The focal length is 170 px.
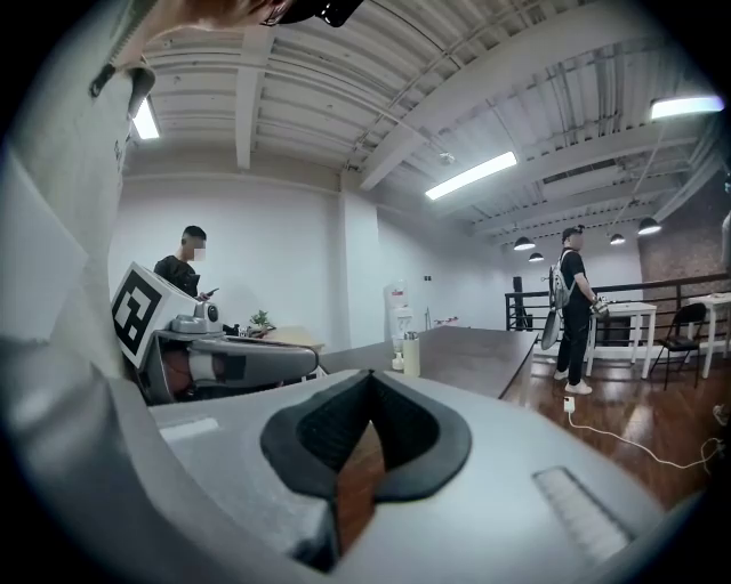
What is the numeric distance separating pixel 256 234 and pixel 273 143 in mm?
1164

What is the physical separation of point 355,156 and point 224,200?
1.728 meters

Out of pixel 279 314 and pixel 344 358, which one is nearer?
pixel 344 358

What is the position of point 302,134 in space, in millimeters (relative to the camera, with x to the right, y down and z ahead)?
(-785, -1800, 1511)

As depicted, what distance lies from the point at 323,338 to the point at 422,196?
119.84 inches

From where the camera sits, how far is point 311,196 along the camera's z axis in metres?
2.077

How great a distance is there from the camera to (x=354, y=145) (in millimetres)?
1760

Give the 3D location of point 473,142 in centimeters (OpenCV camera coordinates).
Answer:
(130.7, -188.3, 159.6)

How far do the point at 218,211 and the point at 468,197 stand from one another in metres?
3.751

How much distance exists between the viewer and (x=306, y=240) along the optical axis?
2042 millimetres

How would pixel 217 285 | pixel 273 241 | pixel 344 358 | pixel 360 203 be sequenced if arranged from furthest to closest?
pixel 360 203 > pixel 273 241 > pixel 217 285 > pixel 344 358

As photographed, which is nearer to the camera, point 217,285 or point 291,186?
point 217,285

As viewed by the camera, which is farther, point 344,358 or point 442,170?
point 442,170

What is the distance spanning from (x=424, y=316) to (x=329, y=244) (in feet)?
6.827

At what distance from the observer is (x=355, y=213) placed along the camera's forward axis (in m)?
2.173

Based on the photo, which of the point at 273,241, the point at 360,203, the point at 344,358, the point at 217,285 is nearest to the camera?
the point at 344,358

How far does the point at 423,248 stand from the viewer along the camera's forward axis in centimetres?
316.9

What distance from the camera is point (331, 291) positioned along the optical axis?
86.33 inches

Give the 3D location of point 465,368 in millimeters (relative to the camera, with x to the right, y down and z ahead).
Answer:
(388, 323, 618)

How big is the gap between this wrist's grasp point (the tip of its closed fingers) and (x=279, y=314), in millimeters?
2033

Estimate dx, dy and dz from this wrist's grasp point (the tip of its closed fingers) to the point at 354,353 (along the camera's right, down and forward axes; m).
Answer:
(-0.081, 0.300, 0.825)

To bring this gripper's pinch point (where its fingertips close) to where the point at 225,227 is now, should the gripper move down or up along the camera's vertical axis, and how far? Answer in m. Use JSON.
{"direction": "up", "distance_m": 0.753}

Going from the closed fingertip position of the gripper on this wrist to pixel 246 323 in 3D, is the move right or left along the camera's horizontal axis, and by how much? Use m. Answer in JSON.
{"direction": "left", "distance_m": 1.353}

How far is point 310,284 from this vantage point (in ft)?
6.724

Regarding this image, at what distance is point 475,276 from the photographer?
4.225 m

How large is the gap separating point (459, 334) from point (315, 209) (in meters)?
2.178

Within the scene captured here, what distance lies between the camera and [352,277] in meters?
2.100
